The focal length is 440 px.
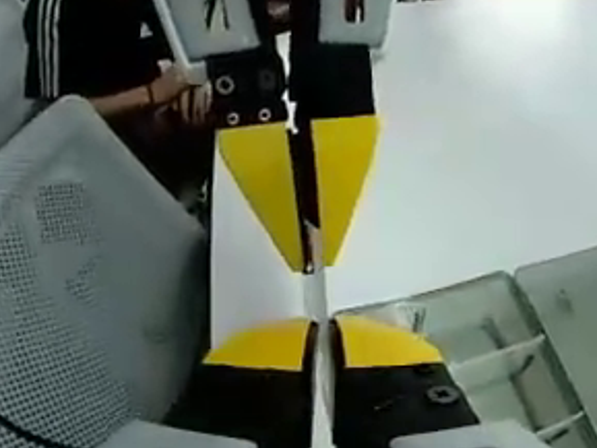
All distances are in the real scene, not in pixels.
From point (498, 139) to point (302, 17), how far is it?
353mm

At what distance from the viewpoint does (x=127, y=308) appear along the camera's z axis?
0.285 m

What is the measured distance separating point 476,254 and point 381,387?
0.265 meters

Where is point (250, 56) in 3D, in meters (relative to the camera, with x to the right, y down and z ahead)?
(-0.014, -0.048, 0.120)

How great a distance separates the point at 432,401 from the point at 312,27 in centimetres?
10.8

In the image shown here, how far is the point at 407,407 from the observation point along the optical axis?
0.077m

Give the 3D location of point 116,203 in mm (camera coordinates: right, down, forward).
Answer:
(-131, -10, 299)

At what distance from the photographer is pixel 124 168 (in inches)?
12.22

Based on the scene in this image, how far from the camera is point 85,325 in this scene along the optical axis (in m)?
0.250

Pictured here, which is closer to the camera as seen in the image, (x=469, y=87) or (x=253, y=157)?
(x=253, y=157)

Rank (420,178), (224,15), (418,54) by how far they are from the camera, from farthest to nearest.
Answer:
(418,54) → (420,178) → (224,15)

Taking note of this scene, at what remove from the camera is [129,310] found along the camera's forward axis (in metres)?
0.285

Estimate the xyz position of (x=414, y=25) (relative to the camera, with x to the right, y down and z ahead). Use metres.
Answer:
(0.192, -0.317, 0.642)

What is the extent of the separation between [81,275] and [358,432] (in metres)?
0.239

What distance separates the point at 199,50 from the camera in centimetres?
11.8

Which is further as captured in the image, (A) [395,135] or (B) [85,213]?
(A) [395,135]

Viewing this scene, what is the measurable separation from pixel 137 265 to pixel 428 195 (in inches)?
9.75

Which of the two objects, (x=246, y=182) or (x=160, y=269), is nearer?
(x=246, y=182)

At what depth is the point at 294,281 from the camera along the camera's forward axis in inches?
12.98

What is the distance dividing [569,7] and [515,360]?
765mm

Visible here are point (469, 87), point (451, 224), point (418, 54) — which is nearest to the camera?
point (451, 224)

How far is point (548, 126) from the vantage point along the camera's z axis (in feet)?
1.364

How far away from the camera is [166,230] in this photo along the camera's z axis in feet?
1.119
